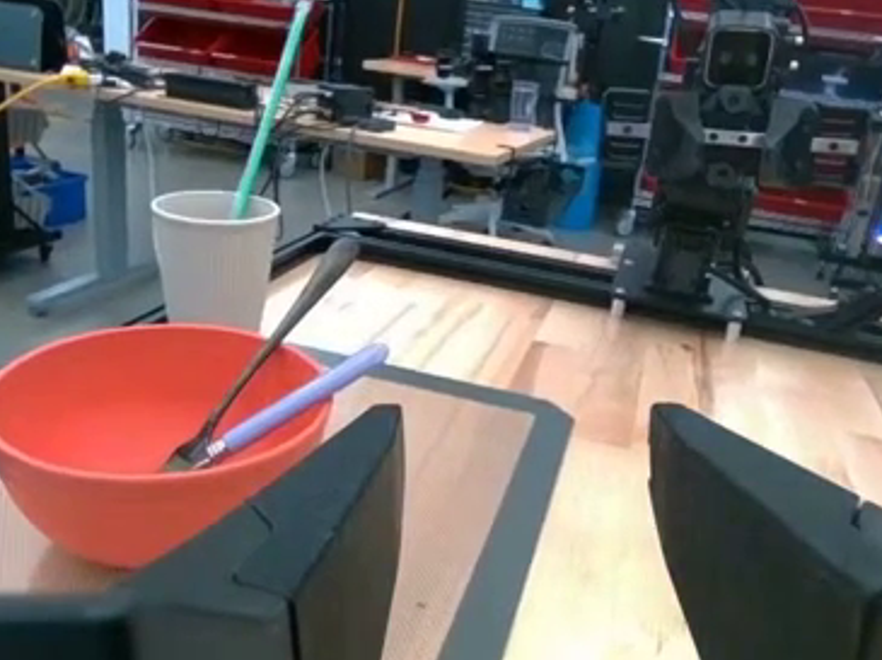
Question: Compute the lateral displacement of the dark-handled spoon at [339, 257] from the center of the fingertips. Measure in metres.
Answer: left: 0.080 metres

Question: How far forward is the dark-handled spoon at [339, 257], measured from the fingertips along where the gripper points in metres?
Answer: 0.329 metres

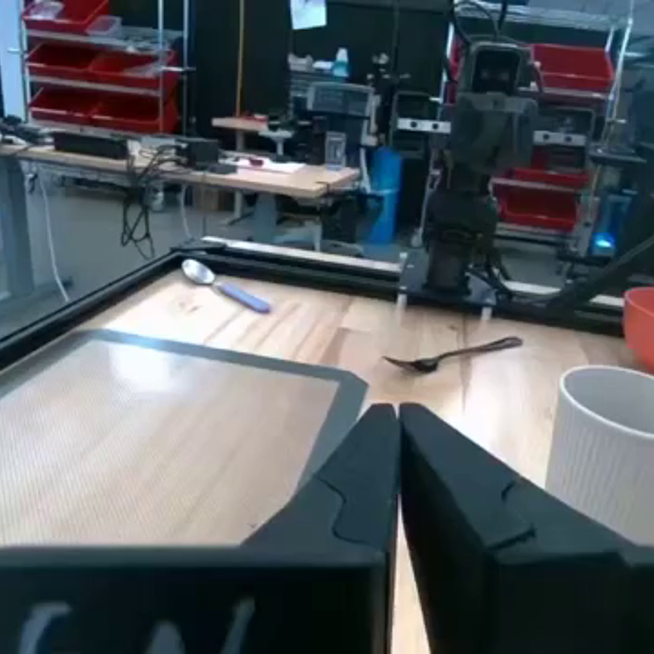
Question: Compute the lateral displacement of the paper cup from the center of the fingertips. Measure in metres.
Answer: right: 0.136 metres

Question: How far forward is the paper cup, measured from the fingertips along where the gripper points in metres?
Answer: 0.162 metres

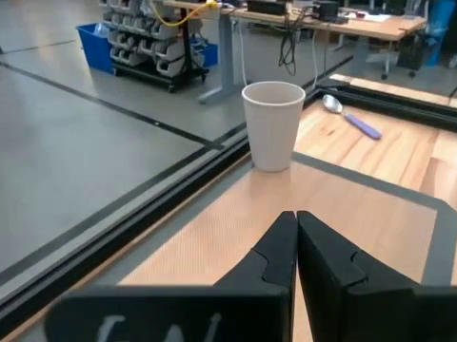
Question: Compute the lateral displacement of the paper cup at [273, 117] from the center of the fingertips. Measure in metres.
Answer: left: 0.006 metres

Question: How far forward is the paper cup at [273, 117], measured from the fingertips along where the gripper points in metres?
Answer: 0.288 metres

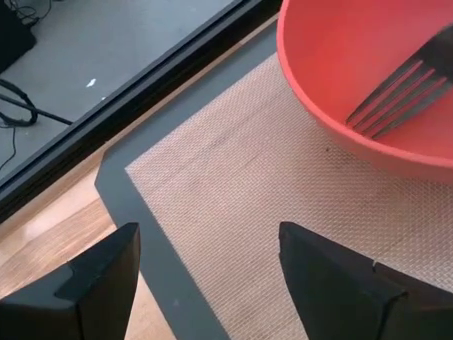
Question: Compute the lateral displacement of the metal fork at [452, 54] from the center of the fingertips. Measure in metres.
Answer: right: 0.125 metres

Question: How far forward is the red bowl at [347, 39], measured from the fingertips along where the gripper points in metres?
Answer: 0.107 metres

